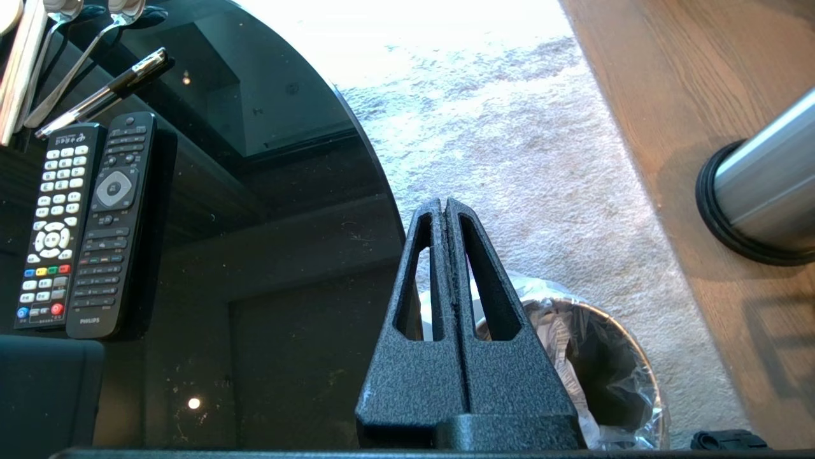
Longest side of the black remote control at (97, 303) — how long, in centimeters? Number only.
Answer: 20.3
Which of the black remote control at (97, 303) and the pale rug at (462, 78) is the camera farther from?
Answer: pale rug
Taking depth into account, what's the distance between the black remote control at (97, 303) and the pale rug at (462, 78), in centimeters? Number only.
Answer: 76.0
